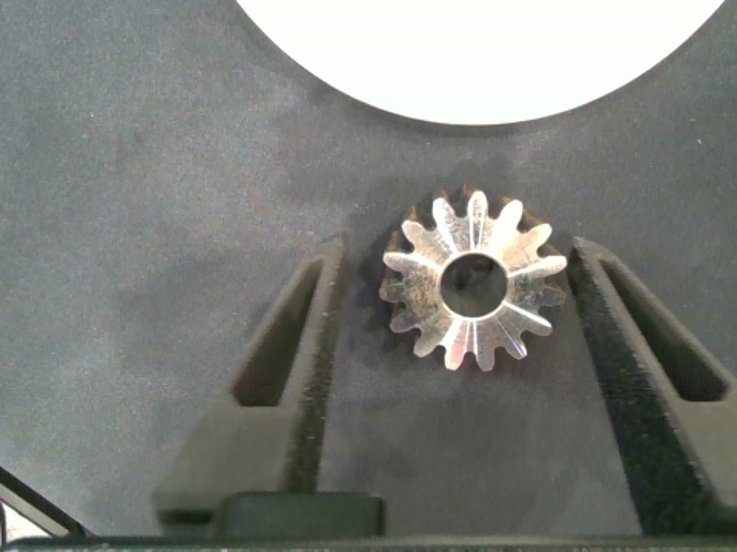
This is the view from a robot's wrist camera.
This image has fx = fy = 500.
What depth does the camera see the point at (350, 354) at, in m? Digits only. -> 0.14
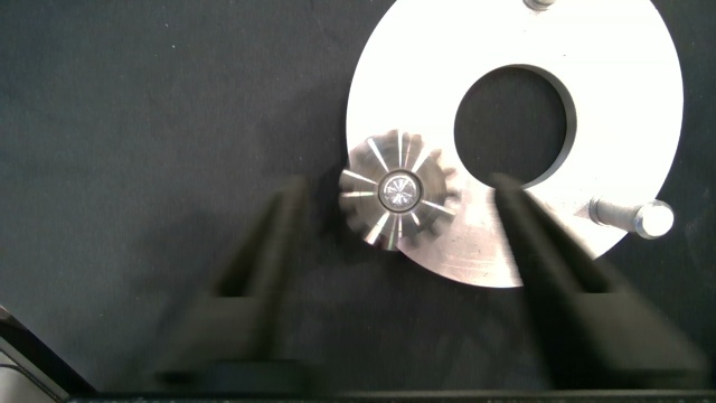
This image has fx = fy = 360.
What depth does the camera see the point at (238, 127) at, in m? Digits only. -> 0.15
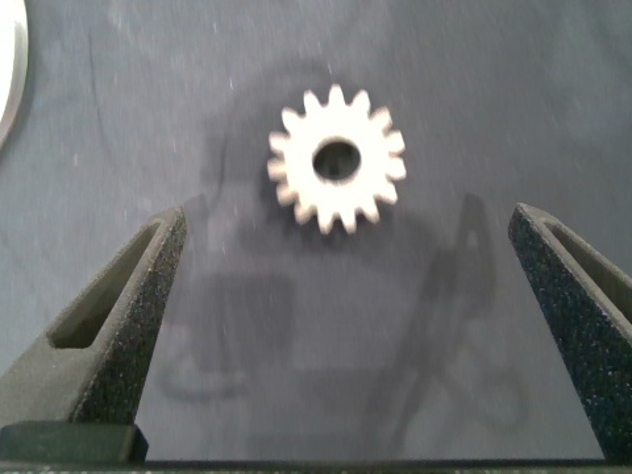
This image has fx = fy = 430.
What depth does the camera see the gear at (337, 159) at, in m? Digits only. -> 0.15
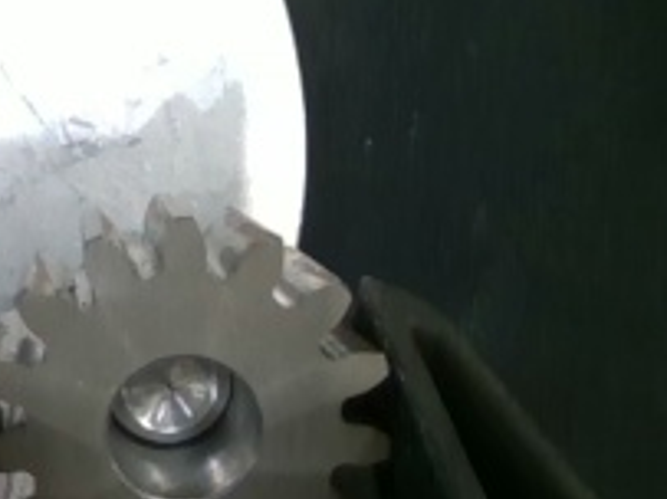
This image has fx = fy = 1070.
What depth does the camera see the point at (635, 47) at, in m? Digits only. -> 0.16
